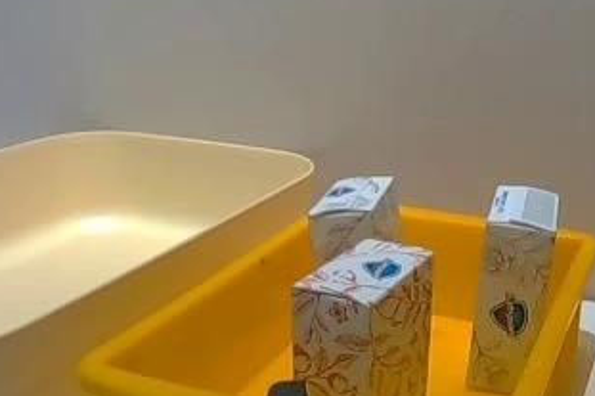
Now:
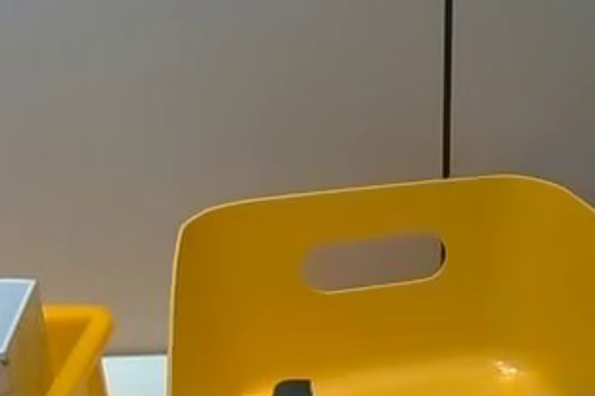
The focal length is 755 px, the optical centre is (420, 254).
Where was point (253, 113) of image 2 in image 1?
out of view
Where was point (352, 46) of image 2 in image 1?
out of view
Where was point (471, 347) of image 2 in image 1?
out of view
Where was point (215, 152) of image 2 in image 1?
out of view
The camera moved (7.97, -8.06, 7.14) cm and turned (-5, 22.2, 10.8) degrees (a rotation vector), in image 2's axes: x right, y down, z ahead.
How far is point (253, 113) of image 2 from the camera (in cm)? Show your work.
In image 1: out of view, so can't triangulate
Estimated depth: about 40.7 cm
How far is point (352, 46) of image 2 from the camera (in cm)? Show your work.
In image 1: out of view, so can't triangulate
Estimated depth: about 39.4 cm
